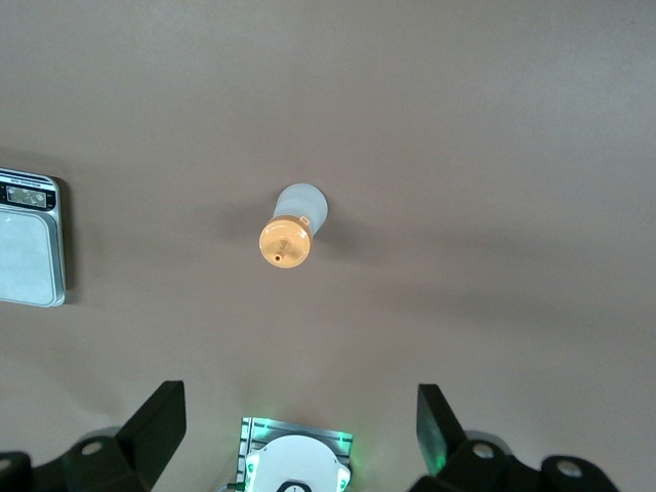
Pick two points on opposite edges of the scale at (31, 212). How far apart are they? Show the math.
True size ≈ 19.5 cm
Opposite edges: (32, 174), (32, 304)
Size in the image = 304 - 174 = 130 px
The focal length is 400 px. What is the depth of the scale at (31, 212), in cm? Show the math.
Depth = focal length * true size / size in the image = 400 * 19.5 / 130 = 60.0 cm
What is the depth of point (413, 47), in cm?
48.1
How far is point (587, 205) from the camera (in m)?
0.533
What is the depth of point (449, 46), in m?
0.479
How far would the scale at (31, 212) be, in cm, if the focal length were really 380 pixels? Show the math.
Depth = focal length * true size / size in the image = 380 * 19.5 / 130 = 57.0 cm
